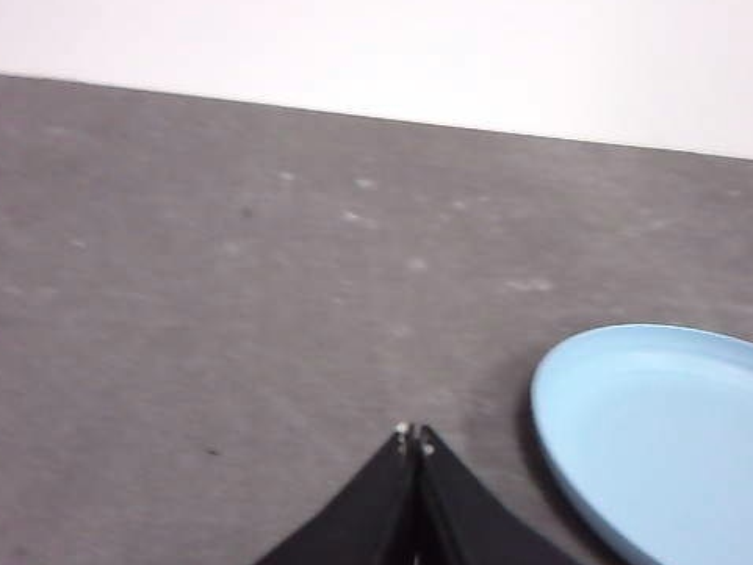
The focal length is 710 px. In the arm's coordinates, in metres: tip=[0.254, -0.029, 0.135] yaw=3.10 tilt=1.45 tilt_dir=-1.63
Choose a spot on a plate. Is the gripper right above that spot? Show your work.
Plate: pixel (724, 478)
Spot straight below the gripper: below the image
Offset right in the image ≈ 0.169 m
Offset up in the image ≈ 0.156 m
Image right, in the arm's axes = (cos(yaw), sin(yaw)) = (cos(3.10), sin(3.10)) = (-0.999, 0.042)
Image up, in the arm's axes = (-sin(yaw), cos(yaw)) = (-0.042, -0.999)
Move = offset right · image right + offset up · image up = 0.169 · (-0.999, 0.042) + 0.156 · (-0.042, -0.999) = (-0.175, -0.149) m
Goal = tip + move = (0.254, -0.029) + (-0.175, -0.149) = (0.079, -0.178) m
Length of the move = √((-0.175)² + (-0.149)²) = 0.230 m
Lined up (within 0.02 m)? 0.230 ≥ 0.02, so no
